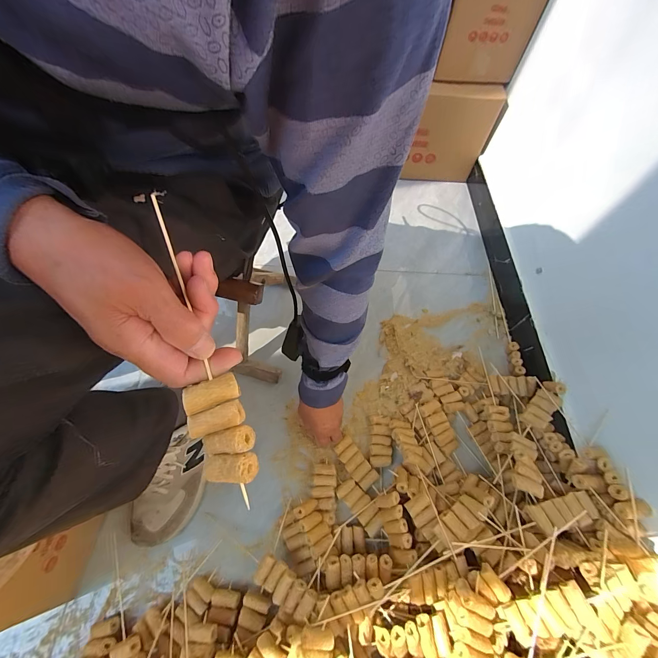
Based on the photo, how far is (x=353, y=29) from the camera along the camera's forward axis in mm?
140

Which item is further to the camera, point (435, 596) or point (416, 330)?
point (416, 330)

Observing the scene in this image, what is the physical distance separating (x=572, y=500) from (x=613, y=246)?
374mm

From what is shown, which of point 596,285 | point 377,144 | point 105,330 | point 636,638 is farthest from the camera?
point 596,285

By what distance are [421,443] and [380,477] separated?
0.319ft

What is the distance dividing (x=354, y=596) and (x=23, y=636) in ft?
1.572

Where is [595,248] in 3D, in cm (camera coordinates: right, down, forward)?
(42.9, -13.0, 49.8)

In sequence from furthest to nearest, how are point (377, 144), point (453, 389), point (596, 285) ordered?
point (453, 389) → point (596, 285) → point (377, 144)

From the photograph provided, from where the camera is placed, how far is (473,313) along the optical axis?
73.4cm

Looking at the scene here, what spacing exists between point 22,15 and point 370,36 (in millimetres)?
161

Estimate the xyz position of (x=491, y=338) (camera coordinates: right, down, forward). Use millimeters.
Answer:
(370, 21, 704)

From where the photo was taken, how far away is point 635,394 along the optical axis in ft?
1.495

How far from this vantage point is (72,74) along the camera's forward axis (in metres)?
0.169

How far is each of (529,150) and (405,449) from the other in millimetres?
684

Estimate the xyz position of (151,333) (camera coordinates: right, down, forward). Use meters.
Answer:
(-0.111, 0.003, 0.193)

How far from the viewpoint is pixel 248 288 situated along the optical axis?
1.220ft

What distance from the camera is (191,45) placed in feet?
0.469

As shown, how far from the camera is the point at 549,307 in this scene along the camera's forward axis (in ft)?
2.022

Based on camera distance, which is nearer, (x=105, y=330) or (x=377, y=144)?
(x=105, y=330)

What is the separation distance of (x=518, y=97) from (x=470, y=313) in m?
0.504

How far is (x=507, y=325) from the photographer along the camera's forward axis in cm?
70.5

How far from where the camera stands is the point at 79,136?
214mm

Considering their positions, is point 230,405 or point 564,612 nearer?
point 230,405
